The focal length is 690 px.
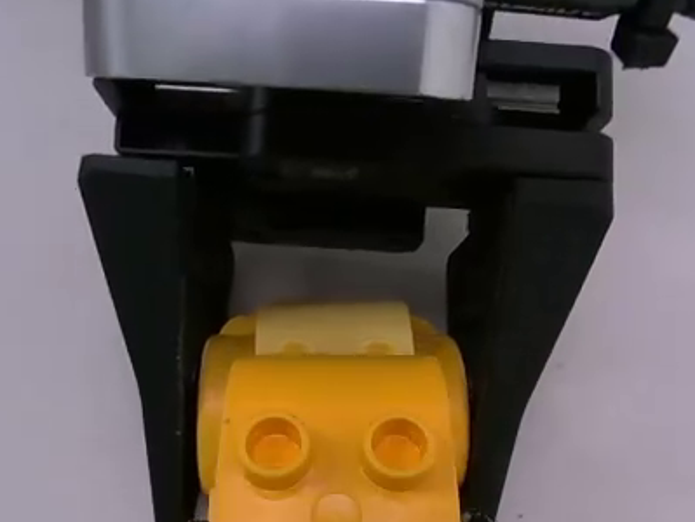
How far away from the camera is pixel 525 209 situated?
0.121 metres

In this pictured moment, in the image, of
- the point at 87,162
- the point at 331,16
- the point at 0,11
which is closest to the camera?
the point at 331,16

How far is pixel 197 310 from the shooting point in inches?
5.34

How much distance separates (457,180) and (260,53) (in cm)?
5.6

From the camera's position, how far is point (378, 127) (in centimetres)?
12.3

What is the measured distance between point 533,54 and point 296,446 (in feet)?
0.289

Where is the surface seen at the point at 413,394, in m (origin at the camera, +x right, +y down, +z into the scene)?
(0.010, 0.019, 0.098)

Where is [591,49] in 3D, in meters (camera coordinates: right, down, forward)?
(0.047, -0.041, 0.135)

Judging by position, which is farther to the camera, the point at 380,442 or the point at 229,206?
the point at 229,206

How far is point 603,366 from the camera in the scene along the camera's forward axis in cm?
18.4

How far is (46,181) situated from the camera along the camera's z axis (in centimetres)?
20.8

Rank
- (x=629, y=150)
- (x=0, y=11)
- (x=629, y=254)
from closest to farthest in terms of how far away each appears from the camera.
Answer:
(x=629, y=254)
(x=629, y=150)
(x=0, y=11)

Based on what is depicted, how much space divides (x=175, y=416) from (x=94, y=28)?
0.076 metres

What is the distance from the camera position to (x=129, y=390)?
0.170 meters

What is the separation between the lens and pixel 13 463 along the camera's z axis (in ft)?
0.512

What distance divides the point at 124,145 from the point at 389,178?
4.9 cm

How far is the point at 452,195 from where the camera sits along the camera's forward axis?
0.437 ft

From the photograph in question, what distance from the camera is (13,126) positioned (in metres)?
0.221

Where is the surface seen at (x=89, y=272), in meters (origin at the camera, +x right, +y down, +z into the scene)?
(-0.072, 0.003, 0.190)

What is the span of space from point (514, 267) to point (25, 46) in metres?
0.205

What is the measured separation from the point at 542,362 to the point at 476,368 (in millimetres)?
12

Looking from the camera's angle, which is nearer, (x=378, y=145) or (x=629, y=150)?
(x=378, y=145)

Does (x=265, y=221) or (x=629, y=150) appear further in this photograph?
(x=629, y=150)
